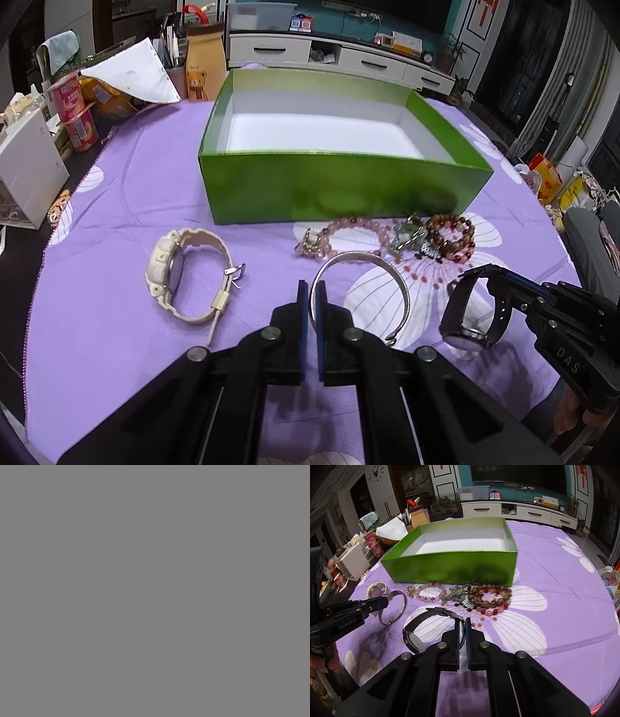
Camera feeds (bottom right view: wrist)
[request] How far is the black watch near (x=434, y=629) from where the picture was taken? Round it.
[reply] 18 cm
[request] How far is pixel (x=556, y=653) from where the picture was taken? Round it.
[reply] 11 cm
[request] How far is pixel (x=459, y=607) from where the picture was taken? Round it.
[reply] 20 cm
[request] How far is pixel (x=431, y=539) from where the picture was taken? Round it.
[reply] 37 cm
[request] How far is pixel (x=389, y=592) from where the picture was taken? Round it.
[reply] 24 cm
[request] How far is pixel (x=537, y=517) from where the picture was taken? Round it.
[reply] 131 cm
